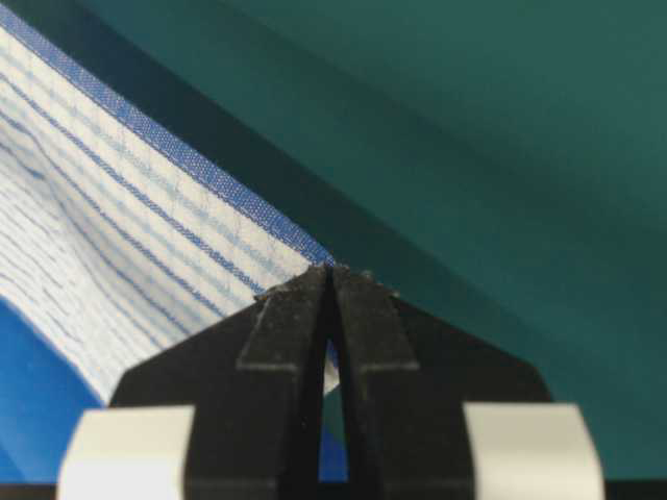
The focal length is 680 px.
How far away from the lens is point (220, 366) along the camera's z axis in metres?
0.088

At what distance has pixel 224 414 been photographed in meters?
0.078

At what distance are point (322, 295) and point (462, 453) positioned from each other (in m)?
0.057

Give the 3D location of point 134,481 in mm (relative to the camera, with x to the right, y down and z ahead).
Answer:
(-21, 25, 75)

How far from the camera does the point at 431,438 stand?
7.7 cm

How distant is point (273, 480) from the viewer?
7.2cm

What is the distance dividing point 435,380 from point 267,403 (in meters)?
0.021

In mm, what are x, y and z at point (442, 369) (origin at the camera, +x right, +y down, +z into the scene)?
(15, 14, 88)

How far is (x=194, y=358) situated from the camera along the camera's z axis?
9.0 cm

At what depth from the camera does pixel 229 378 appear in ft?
0.277

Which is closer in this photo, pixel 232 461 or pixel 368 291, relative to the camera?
pixel 232 461

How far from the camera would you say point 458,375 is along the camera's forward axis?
8.6cm

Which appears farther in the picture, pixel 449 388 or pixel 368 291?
pixel 368 291

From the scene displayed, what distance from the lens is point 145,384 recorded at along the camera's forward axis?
0.082m

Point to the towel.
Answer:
(105, 209)

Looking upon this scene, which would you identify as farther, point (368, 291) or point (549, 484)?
point (368, 291)
